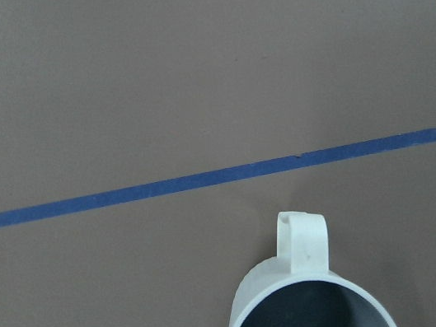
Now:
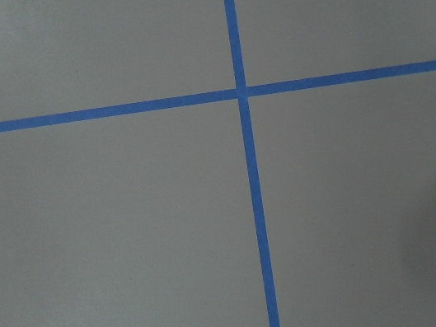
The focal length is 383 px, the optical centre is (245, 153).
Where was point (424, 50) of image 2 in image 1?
[181, 161]
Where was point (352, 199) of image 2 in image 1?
out of view
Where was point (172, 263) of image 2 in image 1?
out of view
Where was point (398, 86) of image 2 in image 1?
[145, 213]
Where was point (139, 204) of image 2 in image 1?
out of view
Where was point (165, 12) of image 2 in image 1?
out of view
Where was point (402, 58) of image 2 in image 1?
[150, 173]
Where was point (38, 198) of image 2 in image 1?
out of view
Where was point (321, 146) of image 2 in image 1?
[36, 304]
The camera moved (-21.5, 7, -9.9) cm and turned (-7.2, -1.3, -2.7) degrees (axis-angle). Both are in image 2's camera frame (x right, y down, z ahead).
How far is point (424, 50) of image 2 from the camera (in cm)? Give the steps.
Same point in image 1: (181, 161)
Lens distortion: small
Without the rotation = (181, 161) rotated by (7.2, 1.3, 2.7) degrees = (190, 110)
Parallax in x = 190 - 424 = -234 px
Pixels from centre = 190 - 245 = -55 px
Depth = (focal length · move right - pixels from centre · move ahead) / parallax = (383 · (-21.5) - (-55) · (-9.9)) / (-234) = (-8234.5 - 544.5) / (-234) = -8779 / (-234) = 37.5 cm
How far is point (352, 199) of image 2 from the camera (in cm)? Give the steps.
Same point in image 1: out of view, so can't triangulate
Depth by eye ≈ 37.3 cm
